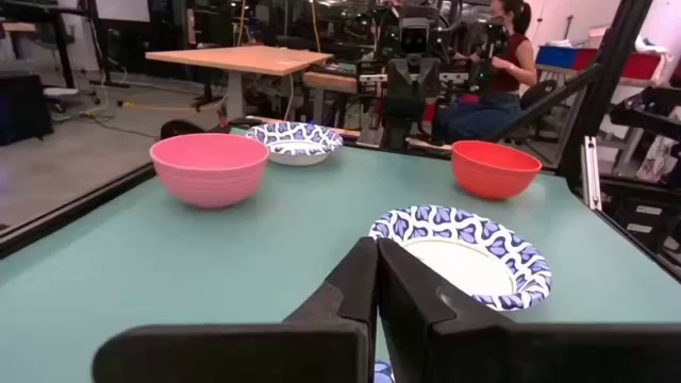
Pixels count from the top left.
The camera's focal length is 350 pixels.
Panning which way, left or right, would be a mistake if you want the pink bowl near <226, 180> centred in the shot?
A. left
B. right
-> B
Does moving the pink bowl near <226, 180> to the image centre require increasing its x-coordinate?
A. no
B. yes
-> B
